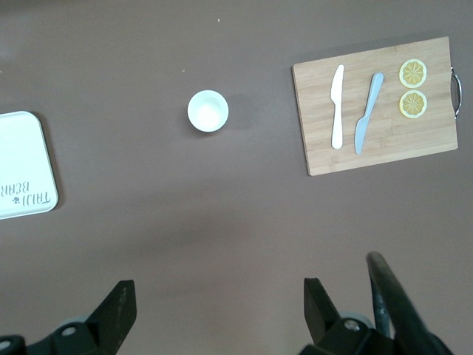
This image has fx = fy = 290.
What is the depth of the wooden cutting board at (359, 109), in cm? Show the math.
True size ≈ 33.0 cm
Edge pixels: (300, 120), (450, 93)
Apparent size = √((450 - 300)² + (120 - 93)²) = 152 px
Distance from the camera = focal length × true size / apparent size = 290 × 33.0 / 152 = 63.0 cm
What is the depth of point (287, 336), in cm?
68.1
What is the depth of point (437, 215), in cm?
65.0
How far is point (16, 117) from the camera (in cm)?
60.6
